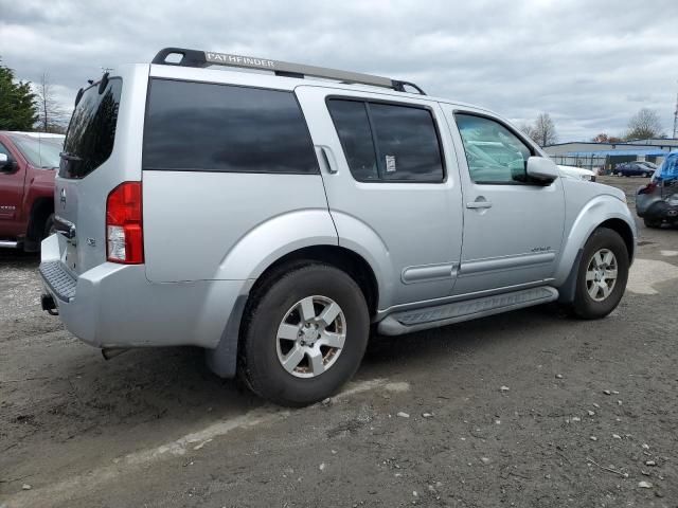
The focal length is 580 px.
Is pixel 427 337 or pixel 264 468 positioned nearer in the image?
pixel 264 468

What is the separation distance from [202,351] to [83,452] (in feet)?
4.66

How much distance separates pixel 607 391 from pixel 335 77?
2.67m

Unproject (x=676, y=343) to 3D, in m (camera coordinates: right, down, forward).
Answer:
(2.70, 0.72, 4.61)

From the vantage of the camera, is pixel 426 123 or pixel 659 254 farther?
pixel 659 254

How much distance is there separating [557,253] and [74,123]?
3.72 metres

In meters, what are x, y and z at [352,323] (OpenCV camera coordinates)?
(0.08, 0.42, 3.46)

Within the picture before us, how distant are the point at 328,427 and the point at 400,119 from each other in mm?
2040

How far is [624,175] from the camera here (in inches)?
2242

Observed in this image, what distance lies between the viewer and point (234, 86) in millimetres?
3168

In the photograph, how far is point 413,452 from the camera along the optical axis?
289 cm

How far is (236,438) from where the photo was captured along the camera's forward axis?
3039mm

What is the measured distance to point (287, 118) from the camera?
3.30 m

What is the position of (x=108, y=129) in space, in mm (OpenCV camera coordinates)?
(-1189, -642, 2973)

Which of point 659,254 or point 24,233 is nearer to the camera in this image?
point 24,233

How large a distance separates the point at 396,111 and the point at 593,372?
2.25 meters

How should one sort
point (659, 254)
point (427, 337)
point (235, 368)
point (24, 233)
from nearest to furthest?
1. point (235, 368)
2. point (427, 337)
3. point (24, 233)
4. point (659, 254)

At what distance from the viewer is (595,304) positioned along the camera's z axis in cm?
511

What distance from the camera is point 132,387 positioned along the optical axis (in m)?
3.69

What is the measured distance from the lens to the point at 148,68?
2.96m

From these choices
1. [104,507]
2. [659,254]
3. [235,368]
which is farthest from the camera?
[659,254]

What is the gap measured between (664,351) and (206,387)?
11.3ft

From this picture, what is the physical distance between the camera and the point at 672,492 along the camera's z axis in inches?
101
